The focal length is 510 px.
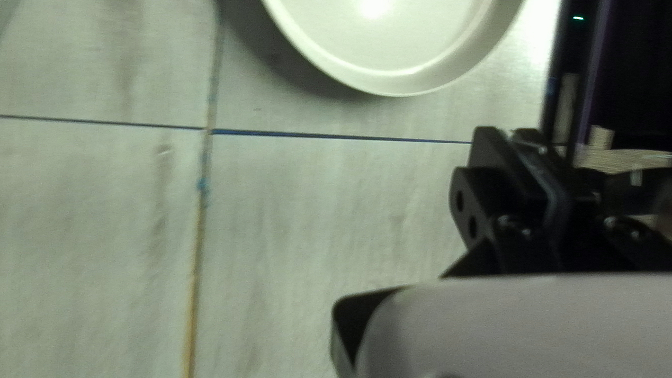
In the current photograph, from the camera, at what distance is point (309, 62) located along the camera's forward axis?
14.43 inches

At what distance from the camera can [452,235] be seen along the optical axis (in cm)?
45.6

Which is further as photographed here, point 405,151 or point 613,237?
point 405,151

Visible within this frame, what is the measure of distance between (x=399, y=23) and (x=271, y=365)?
0.284 meters

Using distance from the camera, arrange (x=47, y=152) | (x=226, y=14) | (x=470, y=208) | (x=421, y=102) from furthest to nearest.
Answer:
(x=421, y=102)
(x=226, y=14)
(x=47, y=152)
(x=470, y=208)

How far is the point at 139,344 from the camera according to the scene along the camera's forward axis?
356 millimetres

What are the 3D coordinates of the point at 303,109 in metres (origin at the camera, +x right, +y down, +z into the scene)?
(-0.024, -0.059, 0.373)

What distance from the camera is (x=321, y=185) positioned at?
0.392 metres

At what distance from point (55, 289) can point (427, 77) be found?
1.012 ft

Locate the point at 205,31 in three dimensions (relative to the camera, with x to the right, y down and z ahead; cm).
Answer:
(-8.7, -10.6, 33.2)

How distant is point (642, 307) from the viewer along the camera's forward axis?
8.0 centimetres

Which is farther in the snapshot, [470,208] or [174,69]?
[174,69]

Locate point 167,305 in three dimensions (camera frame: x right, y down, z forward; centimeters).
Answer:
(-12.0, 8.3, 36.0)

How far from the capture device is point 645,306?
8.0 cm

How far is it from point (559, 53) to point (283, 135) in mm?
267

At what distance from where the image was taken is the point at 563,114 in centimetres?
48.0

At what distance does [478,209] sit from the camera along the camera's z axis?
13.2 cm

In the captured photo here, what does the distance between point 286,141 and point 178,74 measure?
90 millimetres

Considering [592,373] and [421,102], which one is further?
[421,102]

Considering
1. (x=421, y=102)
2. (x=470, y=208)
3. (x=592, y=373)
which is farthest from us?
(x=421, y=102)

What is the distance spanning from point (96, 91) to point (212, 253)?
136 millimetres

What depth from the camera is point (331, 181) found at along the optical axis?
394 millimetres

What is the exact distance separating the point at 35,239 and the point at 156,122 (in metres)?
0.106
